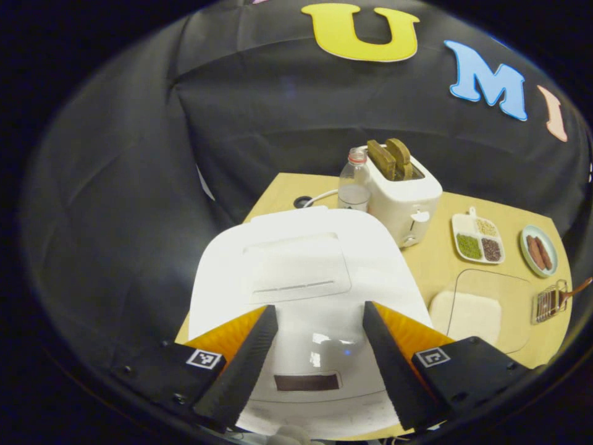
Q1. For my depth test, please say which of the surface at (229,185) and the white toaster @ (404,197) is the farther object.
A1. surface at (229,185)

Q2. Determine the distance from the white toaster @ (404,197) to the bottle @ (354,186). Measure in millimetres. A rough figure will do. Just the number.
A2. 105

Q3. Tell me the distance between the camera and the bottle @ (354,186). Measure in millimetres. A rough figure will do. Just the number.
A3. 371

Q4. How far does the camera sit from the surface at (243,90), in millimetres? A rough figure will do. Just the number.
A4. 499

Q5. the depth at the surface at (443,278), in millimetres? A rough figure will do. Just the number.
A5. 328

